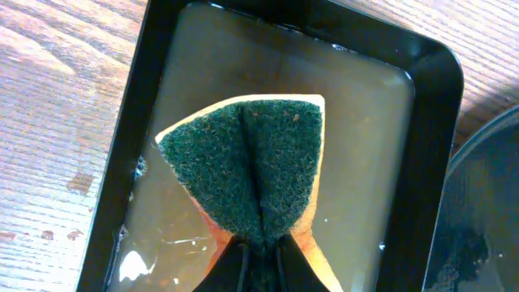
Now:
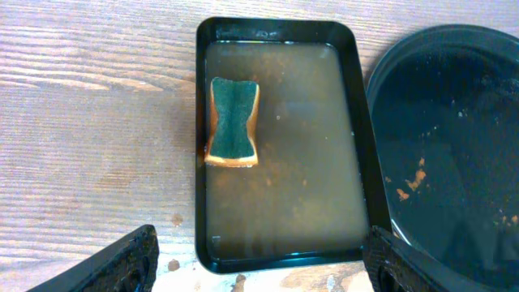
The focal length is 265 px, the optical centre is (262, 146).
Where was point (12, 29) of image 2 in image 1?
out of view
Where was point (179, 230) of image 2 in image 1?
out of view
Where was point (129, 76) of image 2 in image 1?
[5, 21]
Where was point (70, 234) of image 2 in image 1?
out of view
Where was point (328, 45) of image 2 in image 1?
[405, 74]
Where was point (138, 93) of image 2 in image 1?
[19, 66]
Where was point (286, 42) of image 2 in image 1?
[333, 45]
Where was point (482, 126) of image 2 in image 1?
out of view
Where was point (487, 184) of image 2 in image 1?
out of view
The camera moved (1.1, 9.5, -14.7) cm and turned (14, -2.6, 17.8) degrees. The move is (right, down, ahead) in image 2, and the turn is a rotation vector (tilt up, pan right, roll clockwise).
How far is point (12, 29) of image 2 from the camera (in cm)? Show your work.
Same point in image 1: out of view, so can't triangulate
Depth by eye ≈ 30.6 cm
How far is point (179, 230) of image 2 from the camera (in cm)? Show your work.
Same point in image 1: out of view, so can't triangulate
Depth by eye ≈ 26.4 cm
